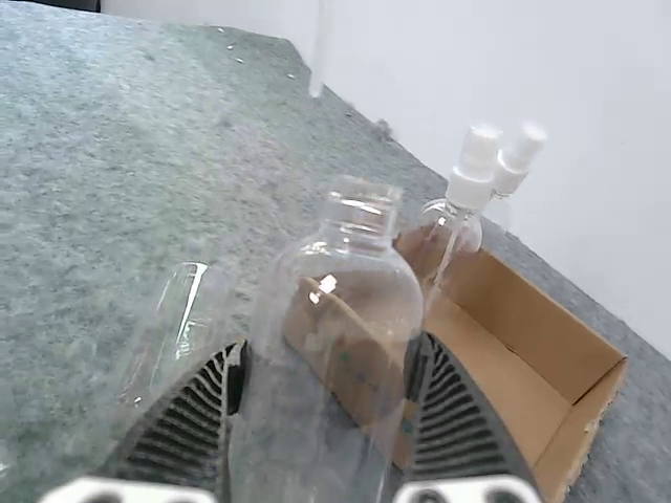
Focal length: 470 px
| pixel (x=23, y=197) range from camera (centimeters) | 29.3 |
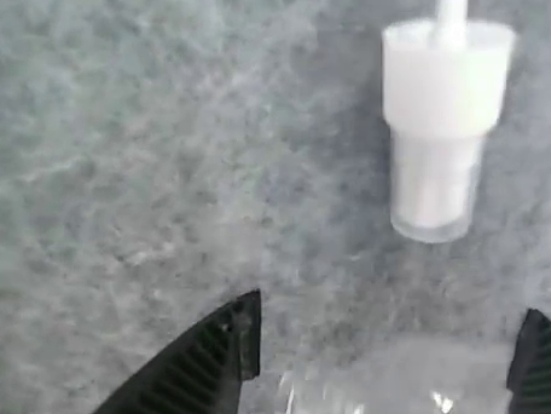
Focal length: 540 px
| pixel (x=7, y=314) range from camera (centimeters) | 12.3 |
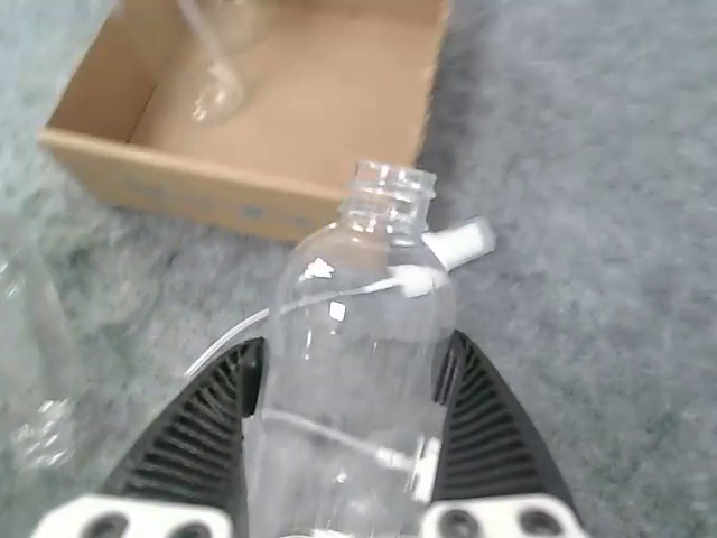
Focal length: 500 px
| pixel (x=545, y=339) range from camera (centimeters) | 23.9 |
